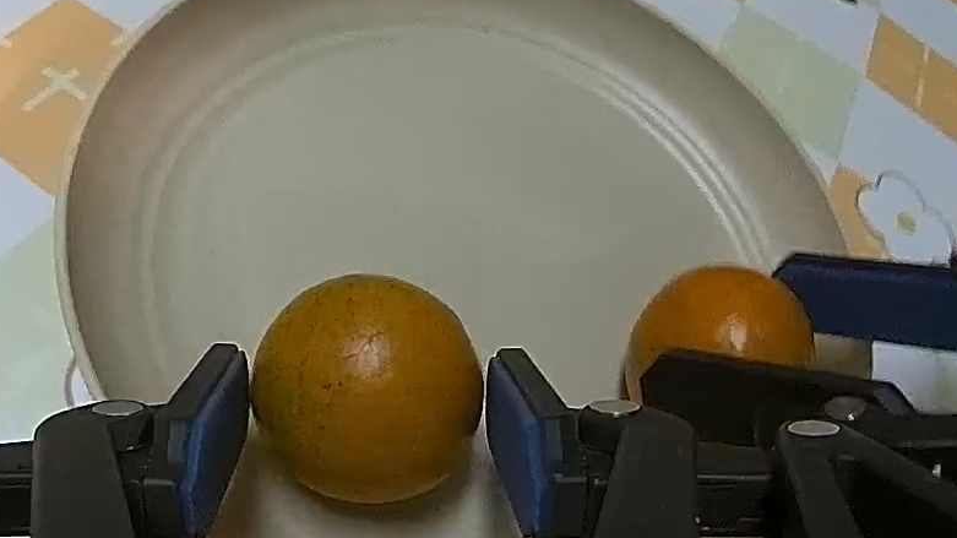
From the beige plate near <468, 121>, is the speckled brown-orange fruit near <366, 386> down or up in the frame?
=> down
Quick one: is the speckled brown-orange fruit near <366, 386> closer to the lens than the beige plate near <468, 121>, or farther?
=> closer
Is the speckled brown-orange fruit near <366, 386> less wide than 6.6 centimeters?
=> Yes.
